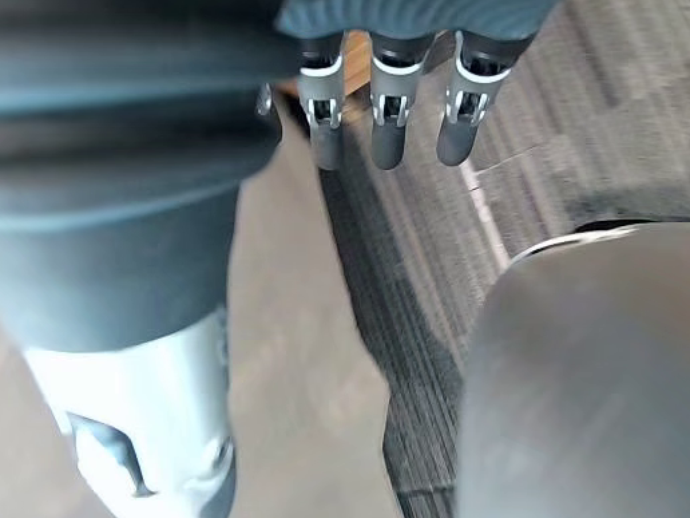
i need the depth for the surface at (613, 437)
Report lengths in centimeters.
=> 11.9cm, roughly.
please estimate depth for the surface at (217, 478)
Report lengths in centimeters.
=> Maybe 11.6cm.
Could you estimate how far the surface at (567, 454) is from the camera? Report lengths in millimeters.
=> Somewhere near 124mm.
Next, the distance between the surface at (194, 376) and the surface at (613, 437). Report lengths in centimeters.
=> ~12.1cm
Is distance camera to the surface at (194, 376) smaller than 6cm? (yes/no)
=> no
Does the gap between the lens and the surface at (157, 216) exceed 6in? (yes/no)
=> no
